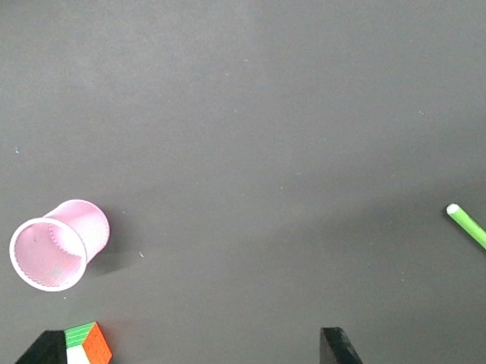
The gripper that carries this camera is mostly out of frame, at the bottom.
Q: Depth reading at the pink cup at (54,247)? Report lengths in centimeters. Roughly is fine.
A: 55 centimetres
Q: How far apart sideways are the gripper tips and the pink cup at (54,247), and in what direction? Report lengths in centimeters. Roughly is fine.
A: 21 centimetres to the left
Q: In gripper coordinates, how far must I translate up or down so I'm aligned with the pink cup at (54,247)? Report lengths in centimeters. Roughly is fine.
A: 4 centimetres down
